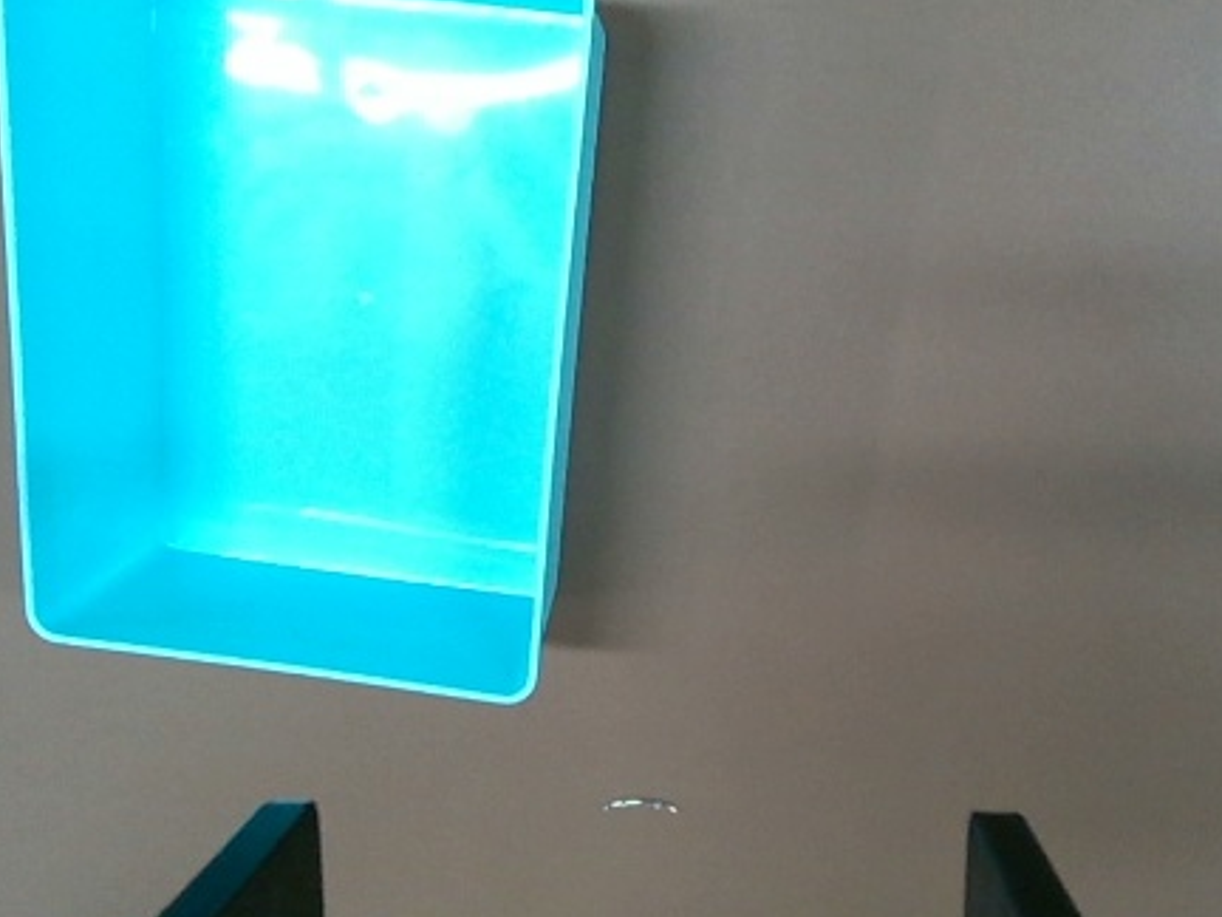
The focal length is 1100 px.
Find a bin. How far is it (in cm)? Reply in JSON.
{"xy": [284, 309], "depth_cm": 56.3}
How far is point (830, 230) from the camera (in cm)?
54.2
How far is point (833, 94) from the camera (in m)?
0.524
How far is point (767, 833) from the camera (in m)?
0.635
